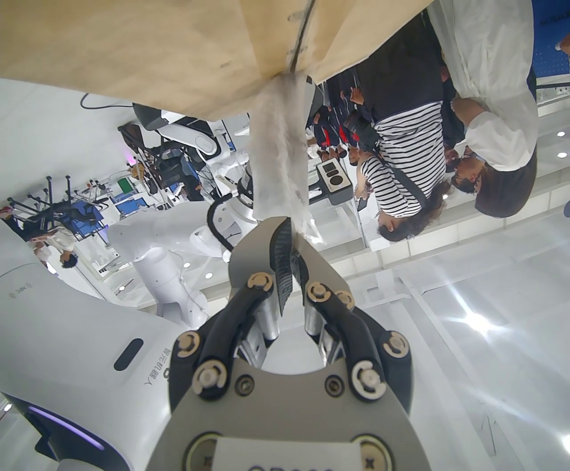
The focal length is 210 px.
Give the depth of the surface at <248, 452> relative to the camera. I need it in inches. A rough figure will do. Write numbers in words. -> Two inches
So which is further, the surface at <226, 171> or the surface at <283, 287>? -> The surface at <226, 171>
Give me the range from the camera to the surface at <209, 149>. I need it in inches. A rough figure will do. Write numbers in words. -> Seventy-one inches
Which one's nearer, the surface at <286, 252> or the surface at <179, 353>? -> The surface at <179, 353>
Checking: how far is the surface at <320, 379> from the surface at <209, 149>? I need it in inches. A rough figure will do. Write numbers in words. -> Eighty inches
